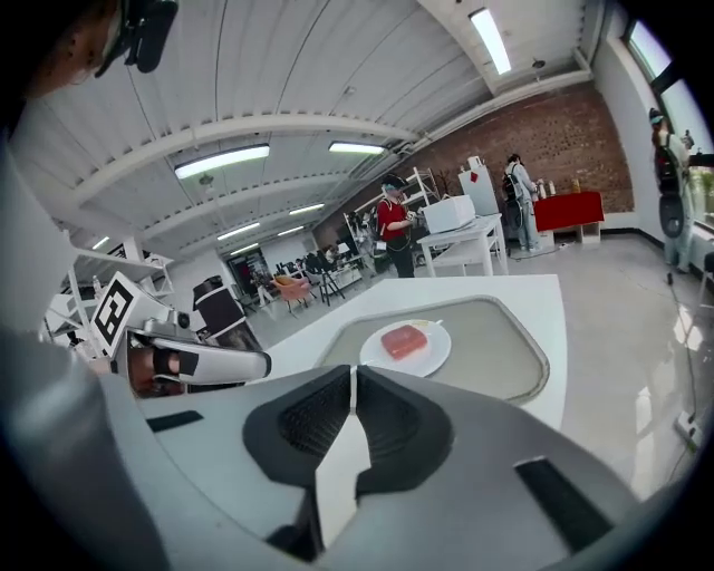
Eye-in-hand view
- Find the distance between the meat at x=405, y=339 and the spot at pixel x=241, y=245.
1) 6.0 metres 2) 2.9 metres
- 1
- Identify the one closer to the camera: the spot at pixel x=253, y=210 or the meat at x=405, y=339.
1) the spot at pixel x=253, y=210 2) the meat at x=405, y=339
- 2
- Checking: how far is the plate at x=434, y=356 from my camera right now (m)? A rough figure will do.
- 0.2 metres
